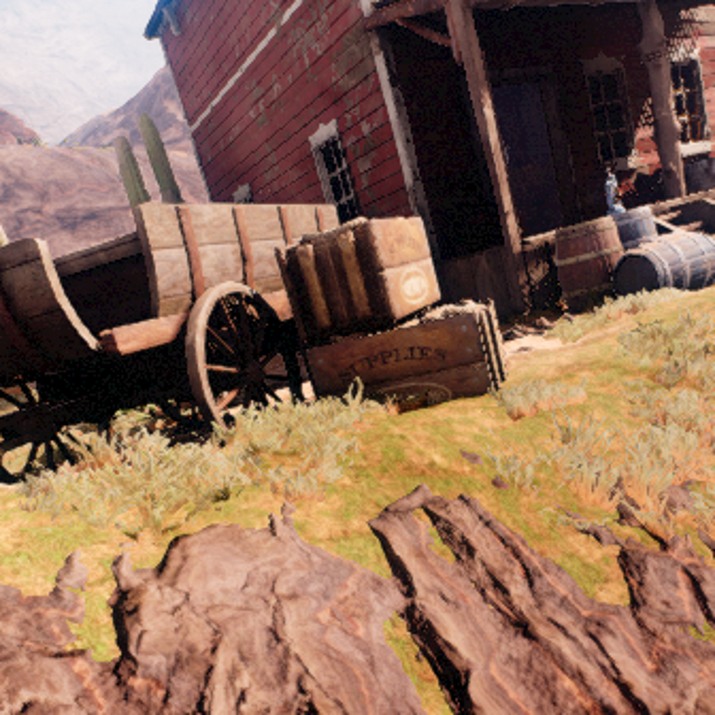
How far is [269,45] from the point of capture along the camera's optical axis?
39.1ft

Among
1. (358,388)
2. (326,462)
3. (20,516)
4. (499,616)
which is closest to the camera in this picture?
(499,616)

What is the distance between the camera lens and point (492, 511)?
8.49ft

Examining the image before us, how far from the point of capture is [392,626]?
203 cm

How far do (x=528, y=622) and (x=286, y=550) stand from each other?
861 millimetres

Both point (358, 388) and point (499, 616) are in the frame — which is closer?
point (499, 616)

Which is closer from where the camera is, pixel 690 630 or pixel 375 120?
pixel 690 630

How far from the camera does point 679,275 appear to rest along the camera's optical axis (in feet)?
21.7

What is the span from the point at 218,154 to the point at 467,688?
14616mm

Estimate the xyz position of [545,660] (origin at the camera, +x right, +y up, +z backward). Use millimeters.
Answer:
(604, -973, -2035)

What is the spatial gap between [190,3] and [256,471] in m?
13.6

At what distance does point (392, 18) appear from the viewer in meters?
8.67

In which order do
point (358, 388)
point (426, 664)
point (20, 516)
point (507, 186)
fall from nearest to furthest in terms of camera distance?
point (426, 664) → point (20, 516) → point (358, 388) → point (507, 186)

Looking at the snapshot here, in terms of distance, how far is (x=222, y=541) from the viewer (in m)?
2.33

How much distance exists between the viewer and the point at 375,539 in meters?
2.36

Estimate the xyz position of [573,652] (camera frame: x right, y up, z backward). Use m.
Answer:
(0.71, -0.97, -2.09)

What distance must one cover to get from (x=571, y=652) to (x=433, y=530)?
636mm

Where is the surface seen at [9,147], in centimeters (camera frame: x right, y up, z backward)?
(-1811, 1069, -3935)

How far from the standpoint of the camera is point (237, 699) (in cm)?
174

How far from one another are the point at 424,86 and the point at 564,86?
8.55 ft

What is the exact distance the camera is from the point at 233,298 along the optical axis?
4.74 m

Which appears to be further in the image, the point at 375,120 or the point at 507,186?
the point at 375,120

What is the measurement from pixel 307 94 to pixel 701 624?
10469 millimetres
